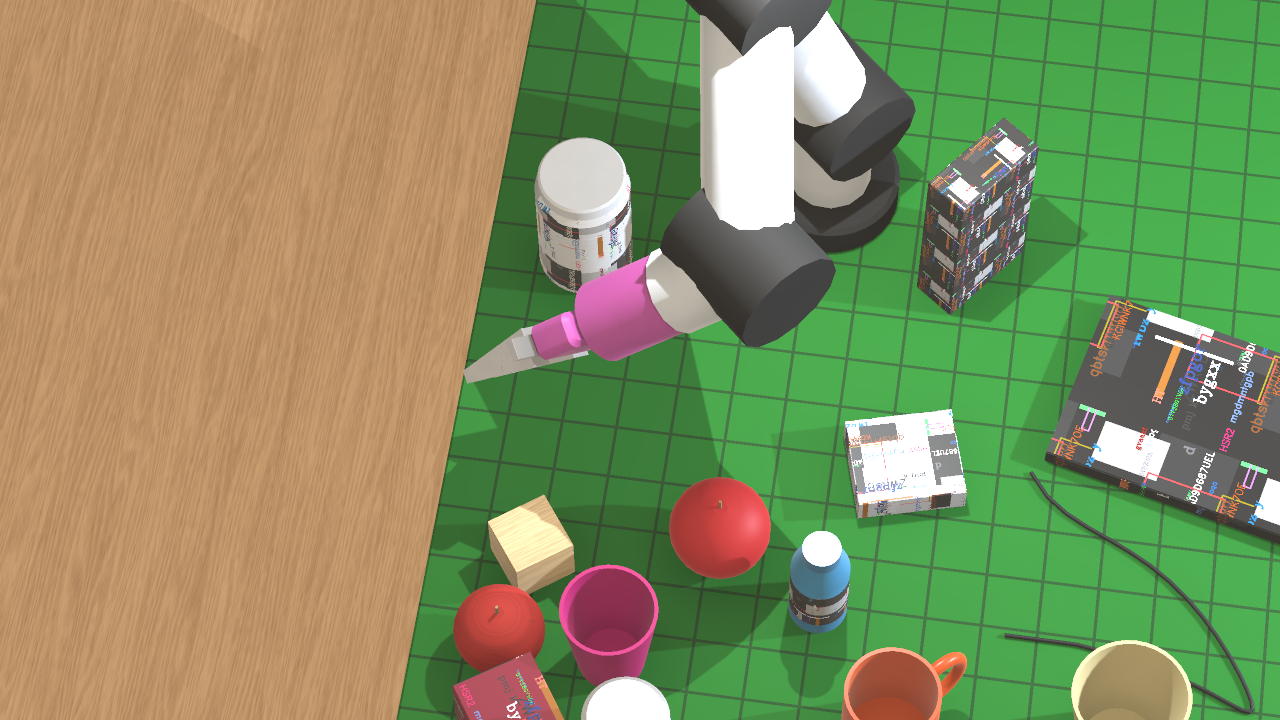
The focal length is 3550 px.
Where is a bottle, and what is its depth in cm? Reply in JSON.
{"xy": [819, 583], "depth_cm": 271.3}
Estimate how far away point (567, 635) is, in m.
2.686
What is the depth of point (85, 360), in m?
3.872
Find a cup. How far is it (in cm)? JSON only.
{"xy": [609, 621], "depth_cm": 277.5}
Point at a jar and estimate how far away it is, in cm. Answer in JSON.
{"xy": [583, 212], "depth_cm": 281.7}
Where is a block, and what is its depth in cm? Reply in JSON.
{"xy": [531, 545], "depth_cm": 276.9}
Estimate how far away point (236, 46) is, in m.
4.063
